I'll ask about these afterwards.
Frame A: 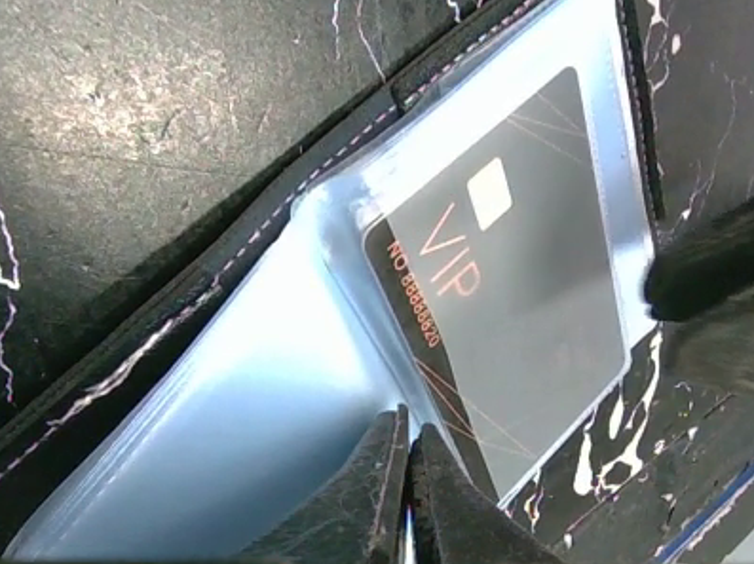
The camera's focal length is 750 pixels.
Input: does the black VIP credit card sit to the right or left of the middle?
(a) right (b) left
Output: (a)
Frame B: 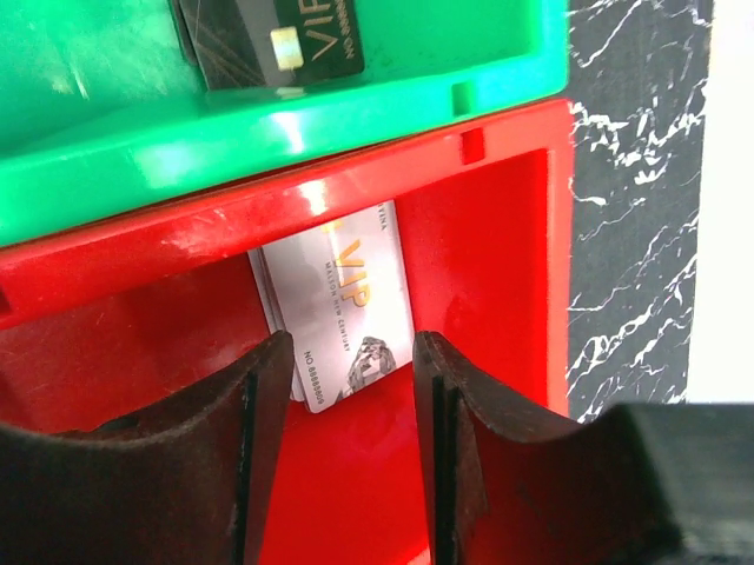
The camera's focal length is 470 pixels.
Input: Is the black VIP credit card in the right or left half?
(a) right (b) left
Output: (b)
